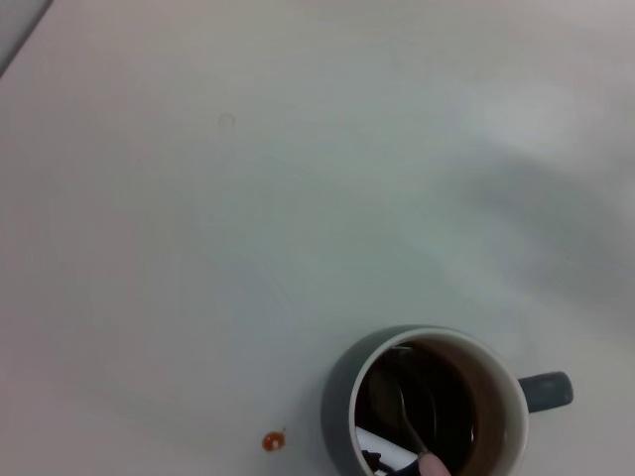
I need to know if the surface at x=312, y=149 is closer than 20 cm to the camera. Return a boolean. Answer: false
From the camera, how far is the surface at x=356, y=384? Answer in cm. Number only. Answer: 26.4
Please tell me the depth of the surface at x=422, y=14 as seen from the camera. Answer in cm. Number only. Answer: 40.9
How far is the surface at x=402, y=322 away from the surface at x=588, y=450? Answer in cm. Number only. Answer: 12.5
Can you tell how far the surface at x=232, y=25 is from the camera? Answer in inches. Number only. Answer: 15.7
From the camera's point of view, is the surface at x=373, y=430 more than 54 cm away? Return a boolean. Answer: false
